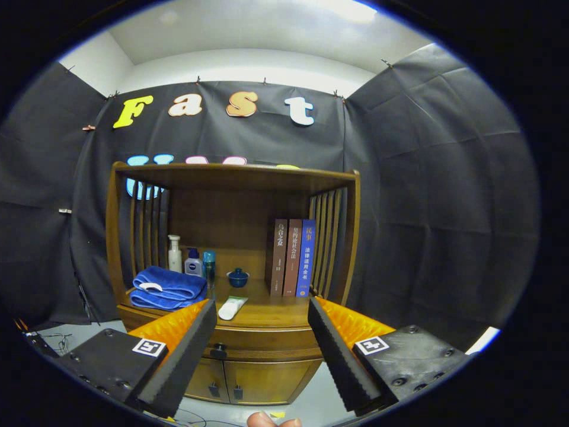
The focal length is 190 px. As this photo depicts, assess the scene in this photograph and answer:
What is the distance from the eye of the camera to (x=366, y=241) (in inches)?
38.92

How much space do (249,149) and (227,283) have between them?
792 millimetres

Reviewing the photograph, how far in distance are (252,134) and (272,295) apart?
37.33 inches

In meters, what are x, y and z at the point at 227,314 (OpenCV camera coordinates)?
(-0.127, 0.271, 0.385)

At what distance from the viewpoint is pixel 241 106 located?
1041mm

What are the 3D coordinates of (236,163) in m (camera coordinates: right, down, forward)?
(-0.248, -0.309, 0.982)

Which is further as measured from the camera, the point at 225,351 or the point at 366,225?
the point at 366,225

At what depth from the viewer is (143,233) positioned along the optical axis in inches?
18.00

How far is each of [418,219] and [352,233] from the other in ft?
1.780

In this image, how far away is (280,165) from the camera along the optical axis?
1033 mm

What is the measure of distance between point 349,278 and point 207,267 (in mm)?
406

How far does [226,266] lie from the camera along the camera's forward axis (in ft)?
2.229

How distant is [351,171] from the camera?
41.3 centimetres

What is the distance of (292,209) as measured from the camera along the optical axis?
0.724m

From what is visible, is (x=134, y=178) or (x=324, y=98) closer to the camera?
(x=134, y=178)

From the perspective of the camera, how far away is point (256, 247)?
698 mm

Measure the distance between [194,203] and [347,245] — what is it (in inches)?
21.78

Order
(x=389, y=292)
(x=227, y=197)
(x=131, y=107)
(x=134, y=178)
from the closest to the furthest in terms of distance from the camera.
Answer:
(x=134, y=178), (x=227, y=197), (x=389, y=292), (x=131, y=107)

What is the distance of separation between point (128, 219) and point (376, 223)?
4.529ft

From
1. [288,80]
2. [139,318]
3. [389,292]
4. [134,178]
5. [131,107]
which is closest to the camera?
[139,318]

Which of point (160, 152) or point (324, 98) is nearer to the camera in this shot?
point (160, 152)

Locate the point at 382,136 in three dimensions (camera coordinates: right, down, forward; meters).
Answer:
(0.570, -0.503, 0.934)

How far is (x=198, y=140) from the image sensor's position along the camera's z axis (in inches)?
37.83
